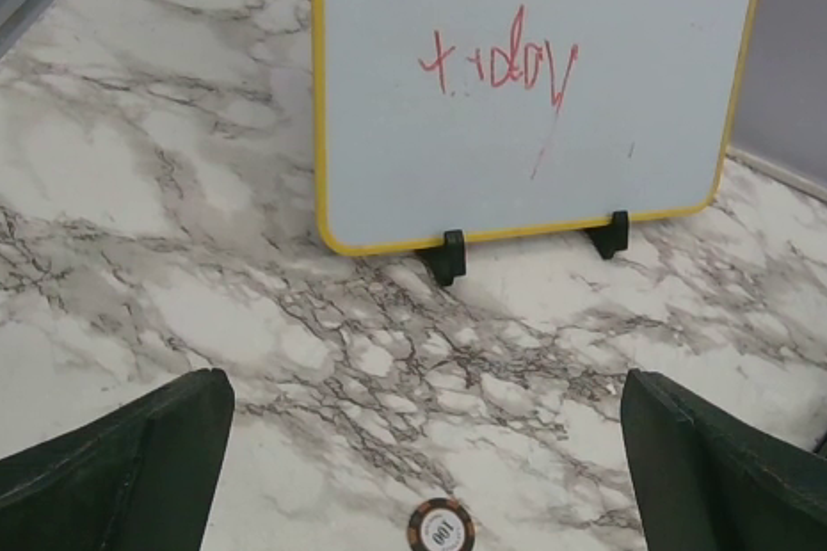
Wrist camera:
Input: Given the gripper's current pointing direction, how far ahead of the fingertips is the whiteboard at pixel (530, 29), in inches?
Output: The whiteboard at pixel (530, 29) is 13.4 in ahead.
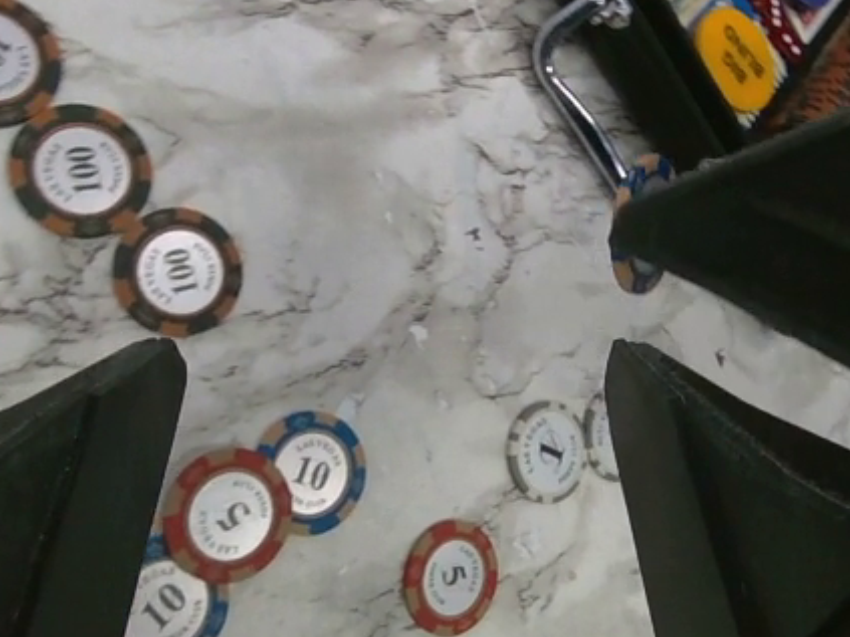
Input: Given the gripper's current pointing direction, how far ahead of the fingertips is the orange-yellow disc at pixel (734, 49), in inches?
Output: The orange-yellow disc at pixel (734, 49) is 8.5 in ahead.
